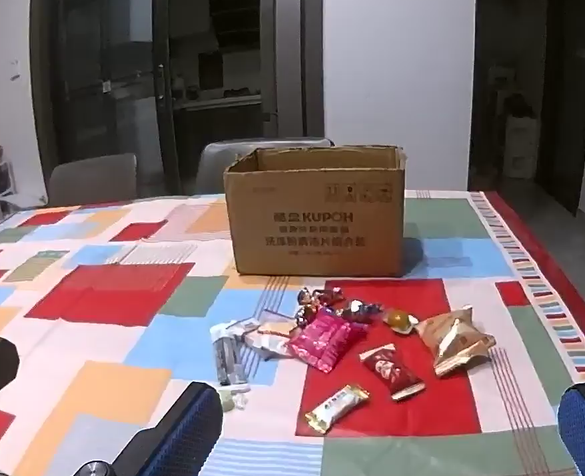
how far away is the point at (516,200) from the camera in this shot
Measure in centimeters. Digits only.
286.7
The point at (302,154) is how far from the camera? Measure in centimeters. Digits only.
64.0
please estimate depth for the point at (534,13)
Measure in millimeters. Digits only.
2829
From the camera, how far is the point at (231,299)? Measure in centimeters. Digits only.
53.4
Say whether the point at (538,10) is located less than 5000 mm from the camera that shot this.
yes
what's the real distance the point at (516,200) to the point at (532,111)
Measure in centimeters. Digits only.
99.5
